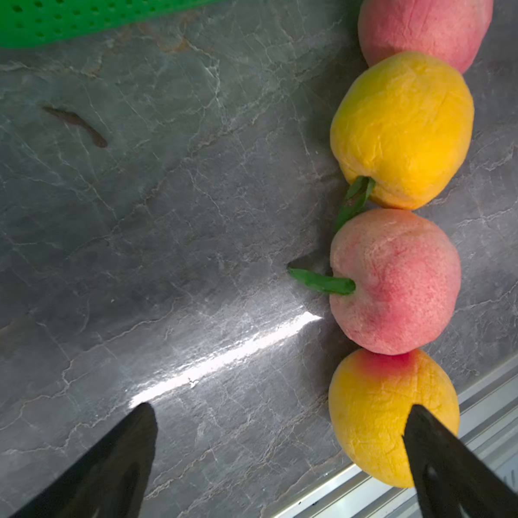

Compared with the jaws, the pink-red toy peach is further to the right in the image.
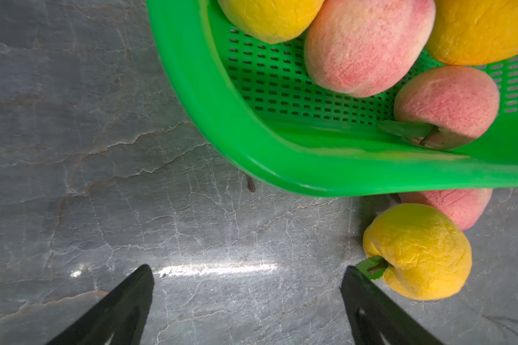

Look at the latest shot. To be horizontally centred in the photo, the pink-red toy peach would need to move left.
